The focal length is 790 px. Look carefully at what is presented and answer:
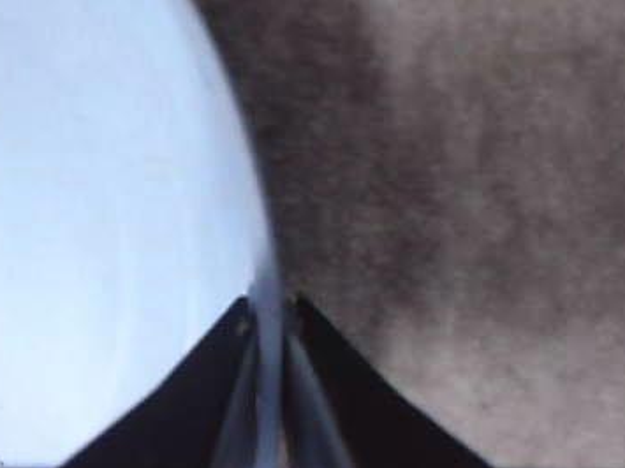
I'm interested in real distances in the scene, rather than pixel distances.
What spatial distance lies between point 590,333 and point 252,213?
5.8 centimetres

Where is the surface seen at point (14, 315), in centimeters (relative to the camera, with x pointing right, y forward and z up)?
(-6.2, 16.4, -1.7)

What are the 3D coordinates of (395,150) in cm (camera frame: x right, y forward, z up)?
(1.4, 13.4, 1.4)

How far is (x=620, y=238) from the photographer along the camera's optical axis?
0.125 meters

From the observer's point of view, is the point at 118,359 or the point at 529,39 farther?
the point at 118,359

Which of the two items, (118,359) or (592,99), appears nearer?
(592,99)

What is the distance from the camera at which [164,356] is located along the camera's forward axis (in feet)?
0.499

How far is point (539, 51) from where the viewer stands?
0.122 meters

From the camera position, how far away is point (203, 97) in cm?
13.7

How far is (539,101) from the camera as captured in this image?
0.408 feet

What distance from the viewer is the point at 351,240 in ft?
0.462

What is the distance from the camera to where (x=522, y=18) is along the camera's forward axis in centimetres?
12.2

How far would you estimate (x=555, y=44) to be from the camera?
121 mm

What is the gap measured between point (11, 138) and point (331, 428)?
9.8 centimetres

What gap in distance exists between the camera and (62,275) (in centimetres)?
15.8

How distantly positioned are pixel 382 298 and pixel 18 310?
77 millimetres

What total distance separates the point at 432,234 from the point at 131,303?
0.196ft

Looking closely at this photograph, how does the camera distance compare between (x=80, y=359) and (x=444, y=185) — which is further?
(x=80, y=359)

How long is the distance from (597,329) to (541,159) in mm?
29

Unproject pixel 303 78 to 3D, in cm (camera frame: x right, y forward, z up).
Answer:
(-0.1, 13.7, 2.7)

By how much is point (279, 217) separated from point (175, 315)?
0.027m
